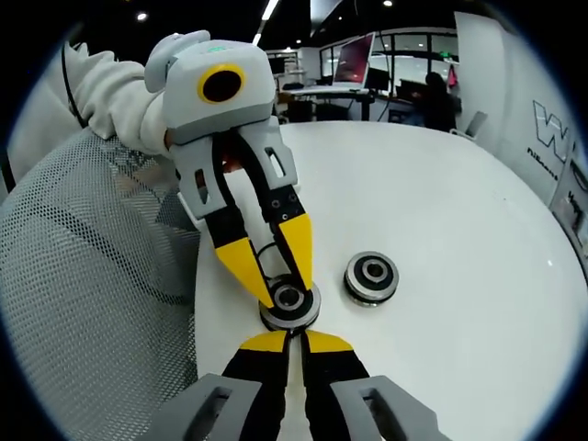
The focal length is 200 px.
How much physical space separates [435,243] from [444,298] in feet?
0.221

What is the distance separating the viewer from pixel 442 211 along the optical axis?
8.35 inches

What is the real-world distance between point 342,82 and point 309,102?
9.444 feet

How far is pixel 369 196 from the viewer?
23.5 centimetres

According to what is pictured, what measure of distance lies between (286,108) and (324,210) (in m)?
4.116

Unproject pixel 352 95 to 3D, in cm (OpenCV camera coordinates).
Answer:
(19.3, -48.0, 52.2)

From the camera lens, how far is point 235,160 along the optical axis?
0.154 m

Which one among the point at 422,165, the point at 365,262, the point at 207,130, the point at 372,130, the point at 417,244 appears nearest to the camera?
the point at 207,130

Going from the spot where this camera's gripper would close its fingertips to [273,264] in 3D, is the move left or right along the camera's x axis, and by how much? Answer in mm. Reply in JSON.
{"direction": "left", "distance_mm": 24}

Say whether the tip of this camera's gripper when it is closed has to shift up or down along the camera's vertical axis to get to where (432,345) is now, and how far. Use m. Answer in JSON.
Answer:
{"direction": "down", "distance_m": 0.024}

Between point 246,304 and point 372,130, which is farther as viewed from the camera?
point 372,130

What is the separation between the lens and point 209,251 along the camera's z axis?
18.1cm

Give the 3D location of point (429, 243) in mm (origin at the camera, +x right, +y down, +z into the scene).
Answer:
(144, 10, 174)

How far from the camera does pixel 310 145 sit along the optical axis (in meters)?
0.369

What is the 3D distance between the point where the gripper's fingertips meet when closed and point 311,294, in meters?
0.022

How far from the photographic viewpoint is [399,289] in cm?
14.2

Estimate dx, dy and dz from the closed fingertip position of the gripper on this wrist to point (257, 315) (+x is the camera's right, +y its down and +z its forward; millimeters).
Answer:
(-33, -1, 9)

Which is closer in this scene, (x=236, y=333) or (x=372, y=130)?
(x=236, y=333)

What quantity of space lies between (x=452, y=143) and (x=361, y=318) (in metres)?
0.768

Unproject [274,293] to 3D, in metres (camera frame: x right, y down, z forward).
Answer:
(-0.015, 0.040, 0.127)

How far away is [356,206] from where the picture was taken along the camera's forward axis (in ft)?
0.724

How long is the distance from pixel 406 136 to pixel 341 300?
55.7 cm

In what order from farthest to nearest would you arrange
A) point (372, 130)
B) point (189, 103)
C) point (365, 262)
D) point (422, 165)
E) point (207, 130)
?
point (372, 130)
point (422, 165)
point (365, 262)
point (207, 130)
point (189, 103)

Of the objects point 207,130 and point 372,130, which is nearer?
point 207,130

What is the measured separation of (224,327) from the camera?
0.417 feet

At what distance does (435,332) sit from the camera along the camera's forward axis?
0.111m

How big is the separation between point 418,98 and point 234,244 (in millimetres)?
2399
